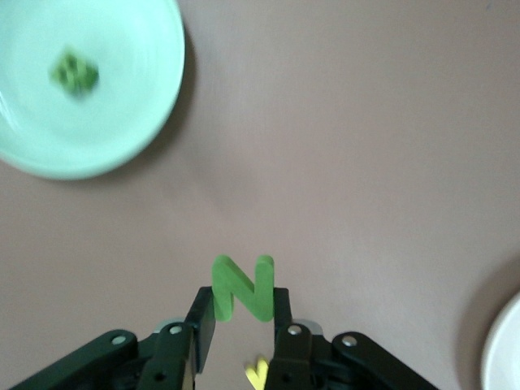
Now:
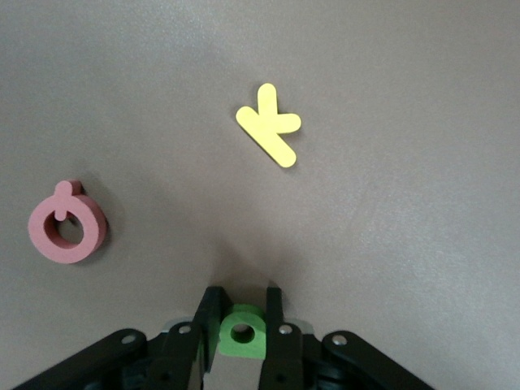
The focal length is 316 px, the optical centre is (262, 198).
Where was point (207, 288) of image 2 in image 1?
on the gripper
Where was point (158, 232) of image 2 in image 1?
out of view
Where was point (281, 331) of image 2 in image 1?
on the gripper
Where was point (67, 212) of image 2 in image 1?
out of view
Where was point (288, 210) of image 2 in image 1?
out of view
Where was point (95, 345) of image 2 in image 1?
on the gripper
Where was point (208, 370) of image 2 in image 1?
on the gripper
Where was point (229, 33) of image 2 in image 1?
[251, 332]
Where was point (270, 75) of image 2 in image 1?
[267, 354]
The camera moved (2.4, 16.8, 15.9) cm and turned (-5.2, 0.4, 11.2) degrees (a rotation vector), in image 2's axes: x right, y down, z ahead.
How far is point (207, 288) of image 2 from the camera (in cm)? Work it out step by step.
Same point in image 1: it moves with the camera, so can't triangulate
Depth ≈ 15.7 cm
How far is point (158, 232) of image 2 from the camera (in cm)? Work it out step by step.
Same point in image 1: out of view, so can't triangulate
Depth ≈ 15.1 cm
